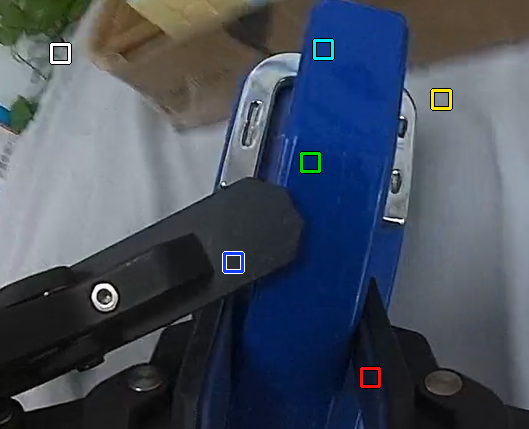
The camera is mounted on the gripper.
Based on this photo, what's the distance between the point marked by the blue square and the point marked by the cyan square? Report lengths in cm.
From the point marked by the blue square to the point marked by the cyan square it is 5.3 centimetres.
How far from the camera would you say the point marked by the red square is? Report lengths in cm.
The depth of the point marked by the red square is 9.3 centimetres.
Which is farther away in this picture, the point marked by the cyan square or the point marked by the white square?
Of the point marked by the cyan square and the point marked by the white square, the more distant from the viewpoint is the point marked by the white square.
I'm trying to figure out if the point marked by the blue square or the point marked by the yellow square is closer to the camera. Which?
The point marked by the blue square and the point marked by the yellow square differ in depth, and the closer of them is the point marked by the blue square.
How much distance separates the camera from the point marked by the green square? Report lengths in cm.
The point marked by the green square appears at a camera distance of 11.0 centimetres.
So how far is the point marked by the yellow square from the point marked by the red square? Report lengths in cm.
The Euclidean distance from the point marked by the yellow square to the point marked by the red square measures 13.9 centimetres.
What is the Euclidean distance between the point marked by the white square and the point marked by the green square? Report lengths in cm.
As the crow flies, the point marked by the white square to the point marked by the green square is 71.5 centimetres.
